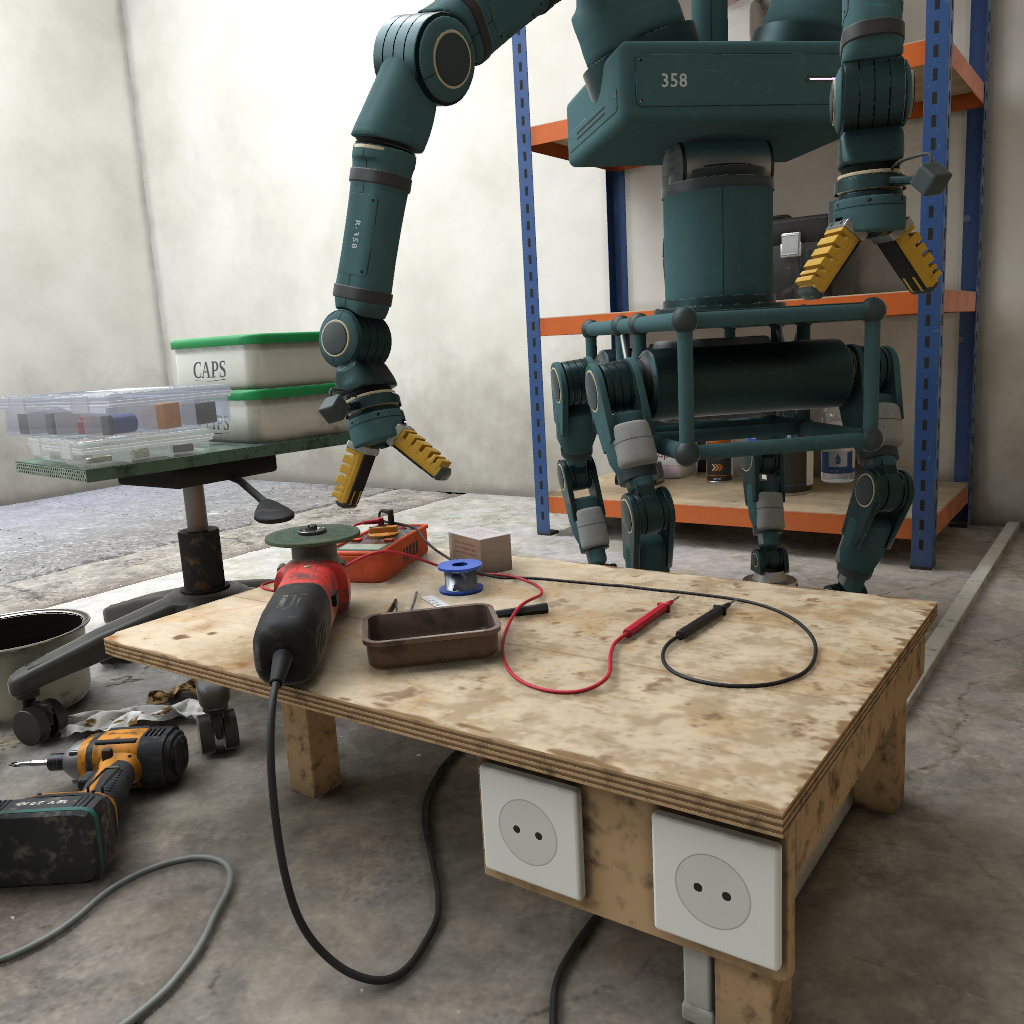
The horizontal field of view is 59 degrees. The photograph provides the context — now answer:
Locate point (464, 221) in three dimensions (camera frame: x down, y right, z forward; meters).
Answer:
(-0.880, -0.144, 2.719)

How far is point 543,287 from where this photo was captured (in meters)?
2.603

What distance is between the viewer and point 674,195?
4.274 ft

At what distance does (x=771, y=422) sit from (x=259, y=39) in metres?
2.512

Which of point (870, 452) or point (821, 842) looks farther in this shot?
point (870, 452)

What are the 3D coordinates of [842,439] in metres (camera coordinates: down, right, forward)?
(-0.098, 0.446, 1.212)

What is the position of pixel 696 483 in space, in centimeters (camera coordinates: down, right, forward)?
(-7.1, 46.1, 224.1)

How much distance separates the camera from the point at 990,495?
2.034 metres

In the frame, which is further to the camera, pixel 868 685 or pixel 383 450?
pixel 383 450

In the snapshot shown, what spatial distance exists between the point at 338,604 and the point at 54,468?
47.9 cm

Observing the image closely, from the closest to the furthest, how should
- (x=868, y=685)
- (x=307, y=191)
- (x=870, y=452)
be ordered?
1. (x=868, y=685)
2. (x=870, y=452)
3. (x=307, y=191)

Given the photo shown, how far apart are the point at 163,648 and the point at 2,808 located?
200 mm

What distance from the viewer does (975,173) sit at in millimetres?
1932

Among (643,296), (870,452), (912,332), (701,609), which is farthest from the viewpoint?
(643,296)

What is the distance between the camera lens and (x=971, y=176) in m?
1.937

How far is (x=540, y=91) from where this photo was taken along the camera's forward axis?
8.181 feet

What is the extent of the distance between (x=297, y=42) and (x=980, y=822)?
3.040m

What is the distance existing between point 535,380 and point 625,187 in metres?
0.661

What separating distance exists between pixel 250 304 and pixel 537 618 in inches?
109.53

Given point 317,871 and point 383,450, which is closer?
point 317,871

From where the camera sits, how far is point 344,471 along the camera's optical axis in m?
1.088

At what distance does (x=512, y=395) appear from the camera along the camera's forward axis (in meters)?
2.735

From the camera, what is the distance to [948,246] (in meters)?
1.991
